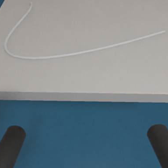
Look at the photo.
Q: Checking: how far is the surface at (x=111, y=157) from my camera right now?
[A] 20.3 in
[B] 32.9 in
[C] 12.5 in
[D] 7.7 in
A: [B]
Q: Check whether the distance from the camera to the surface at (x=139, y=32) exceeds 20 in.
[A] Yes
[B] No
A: [B]
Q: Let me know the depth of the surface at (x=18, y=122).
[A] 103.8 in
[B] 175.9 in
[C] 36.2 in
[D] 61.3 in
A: [C]
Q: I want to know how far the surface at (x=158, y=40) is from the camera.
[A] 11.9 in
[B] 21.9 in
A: [A]
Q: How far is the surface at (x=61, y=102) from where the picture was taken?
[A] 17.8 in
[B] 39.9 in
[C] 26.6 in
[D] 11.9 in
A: [B]
